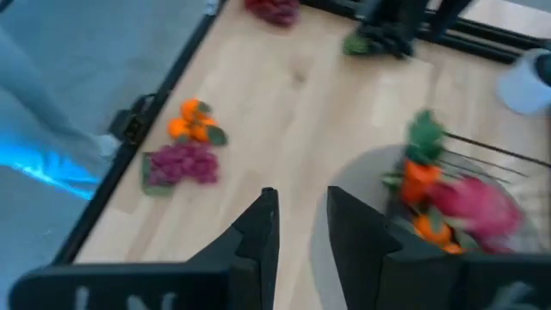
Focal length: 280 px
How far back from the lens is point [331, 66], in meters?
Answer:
0.579
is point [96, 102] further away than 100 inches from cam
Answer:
No
